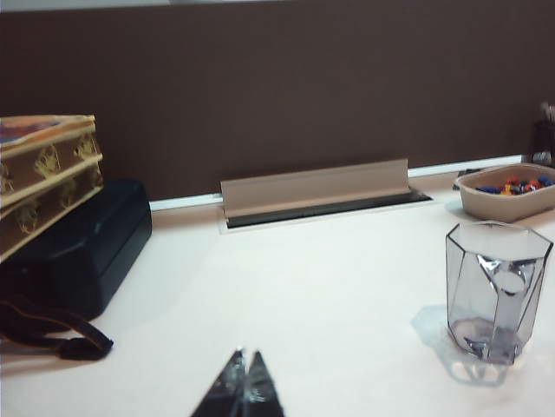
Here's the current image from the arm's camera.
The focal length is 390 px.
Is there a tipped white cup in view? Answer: no
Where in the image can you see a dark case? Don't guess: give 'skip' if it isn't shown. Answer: [82, 252]
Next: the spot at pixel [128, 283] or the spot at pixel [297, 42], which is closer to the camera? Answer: the spot at pixel [128, 283]
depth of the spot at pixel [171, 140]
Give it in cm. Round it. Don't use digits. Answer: seventy centimetres
